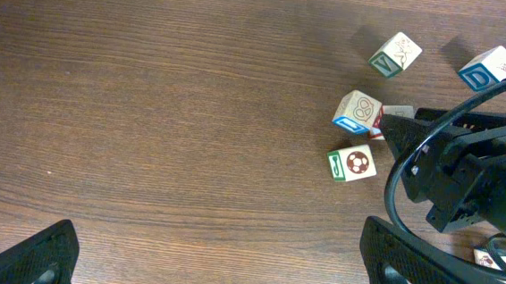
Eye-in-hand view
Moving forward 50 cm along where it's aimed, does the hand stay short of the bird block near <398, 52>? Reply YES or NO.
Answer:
NO.
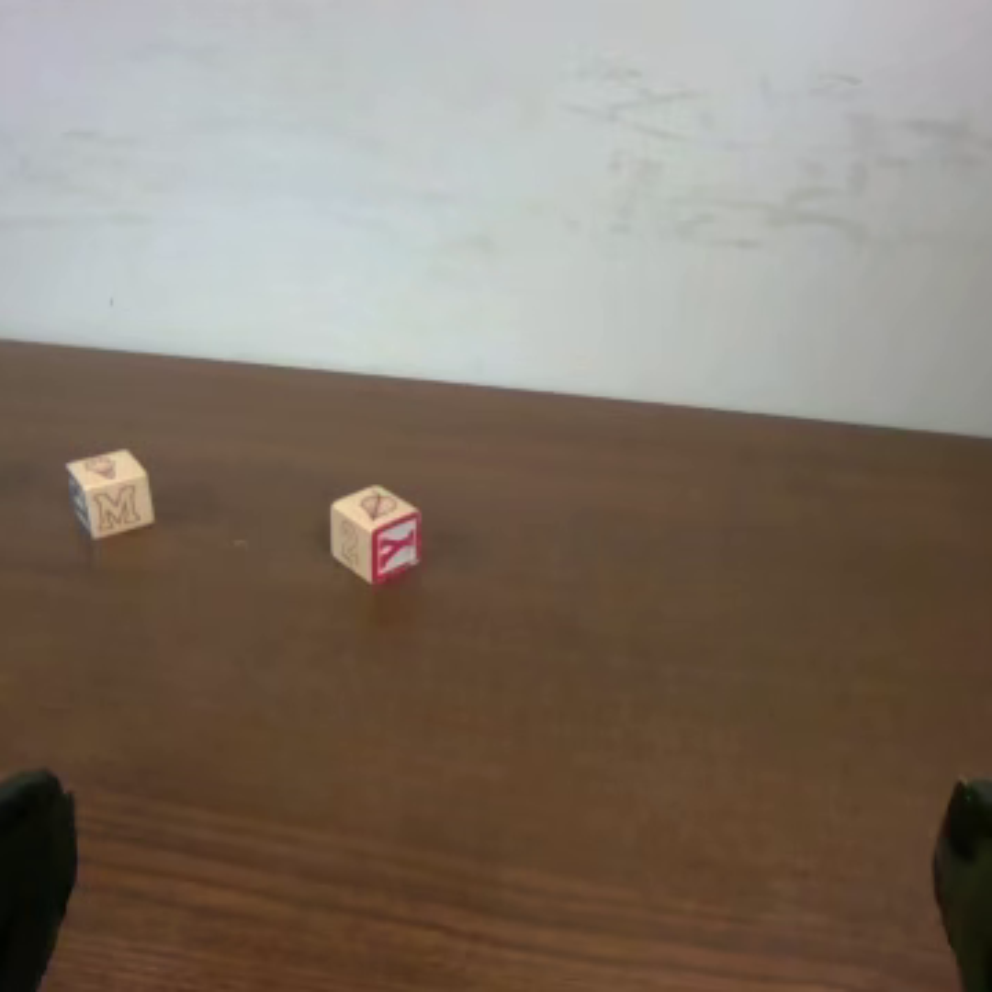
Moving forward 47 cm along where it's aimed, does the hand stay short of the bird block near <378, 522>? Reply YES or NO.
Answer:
NO.
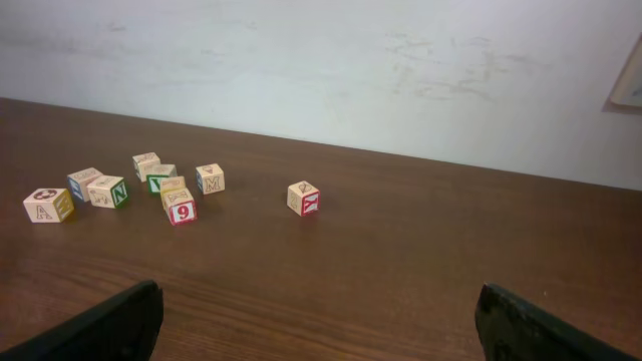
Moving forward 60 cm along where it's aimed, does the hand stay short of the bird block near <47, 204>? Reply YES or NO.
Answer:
NO.
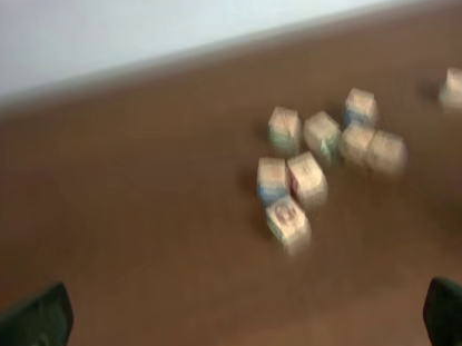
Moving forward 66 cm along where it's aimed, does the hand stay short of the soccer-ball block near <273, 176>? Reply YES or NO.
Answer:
NO.
